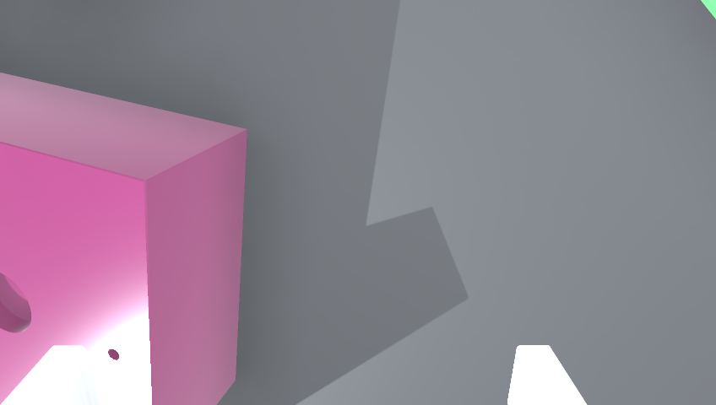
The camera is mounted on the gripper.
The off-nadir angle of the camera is 28 degrees.
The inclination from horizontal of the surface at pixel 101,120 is 90 degrees.
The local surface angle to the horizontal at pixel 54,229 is 0 degrees.
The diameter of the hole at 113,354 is 0.5 cm.
